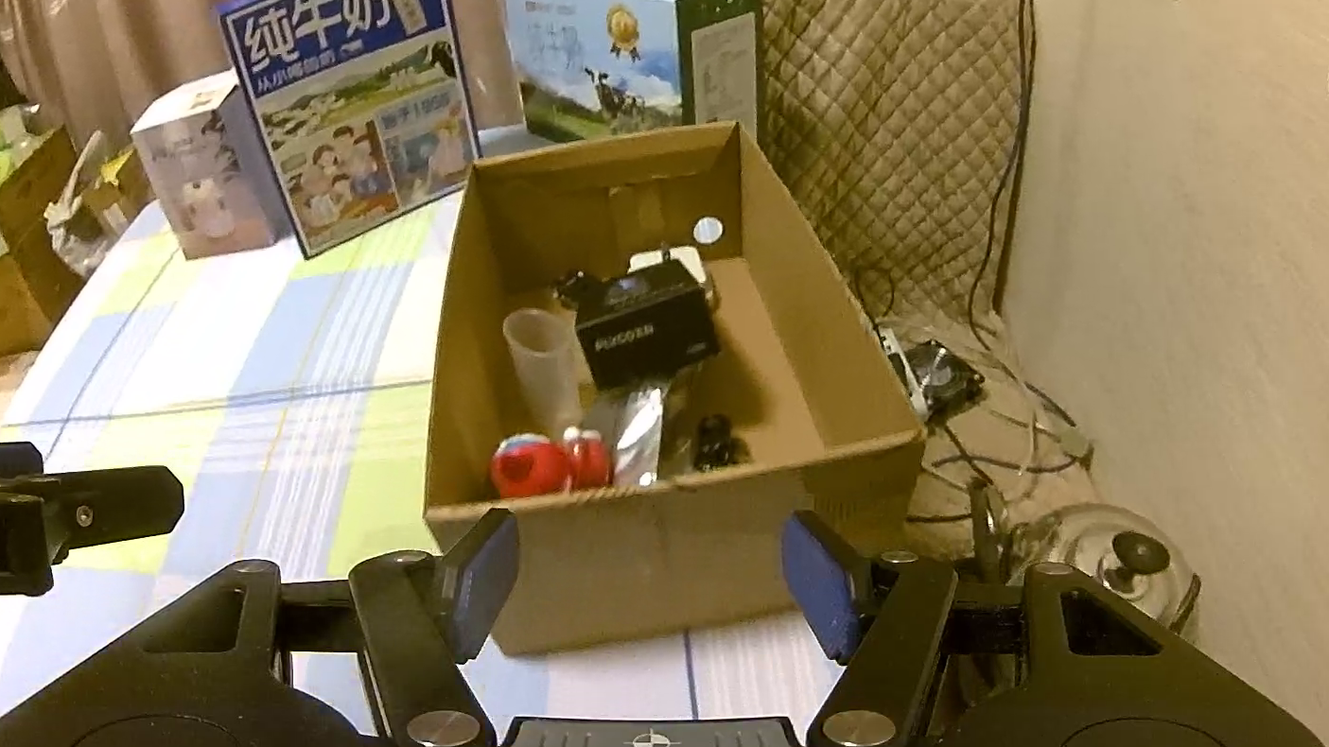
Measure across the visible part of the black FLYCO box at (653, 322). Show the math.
True span ≈ 7.7 cm
Endpoints: (583, 348), (707, 303)
Span in the image = √((707 − 583)² + (348 − 303)²) = 132 px
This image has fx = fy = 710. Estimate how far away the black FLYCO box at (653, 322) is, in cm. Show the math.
Depth = focal length × true span / span in the image = 710 × 7.7 / 132 = 41.4 cm
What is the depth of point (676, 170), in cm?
53.9
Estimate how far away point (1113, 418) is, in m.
0.736
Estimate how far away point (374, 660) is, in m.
0.067
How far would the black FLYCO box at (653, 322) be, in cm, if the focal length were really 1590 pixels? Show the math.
Depth = focal length × true span / span in the image = 1590 × 7.7 / 132 = 92.8 cm
